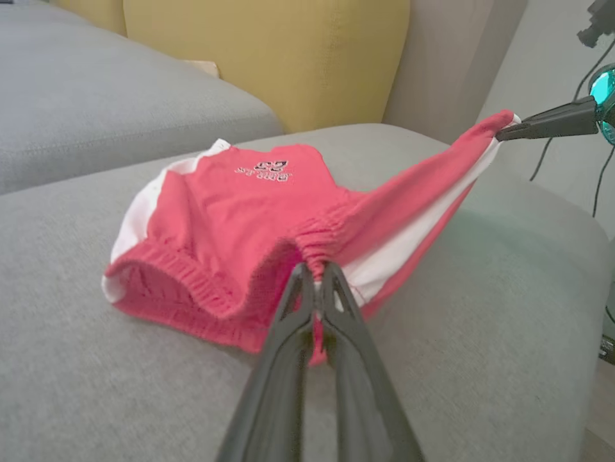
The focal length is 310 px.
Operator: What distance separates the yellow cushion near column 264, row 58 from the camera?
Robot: Approximately 0.784 meters.
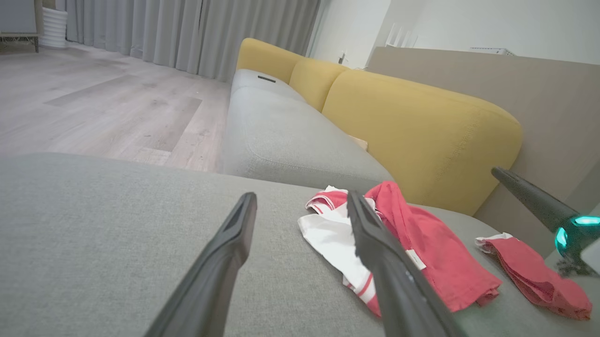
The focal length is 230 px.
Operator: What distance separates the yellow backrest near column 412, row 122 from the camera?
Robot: Approximately 0.851 meters.
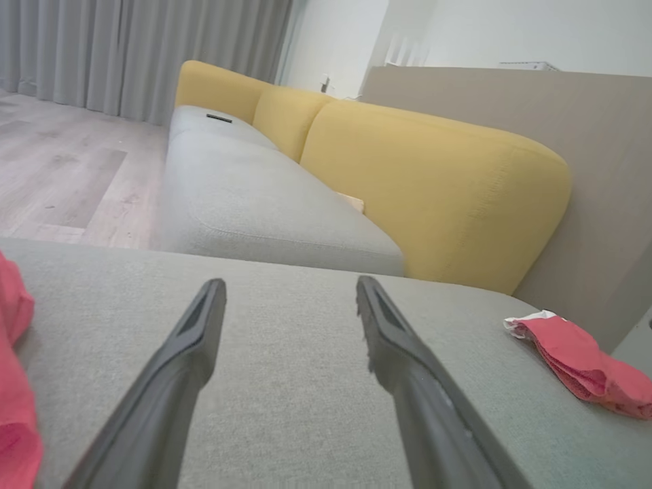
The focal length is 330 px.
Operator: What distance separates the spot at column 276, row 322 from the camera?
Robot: Approximately 0.332 meters.
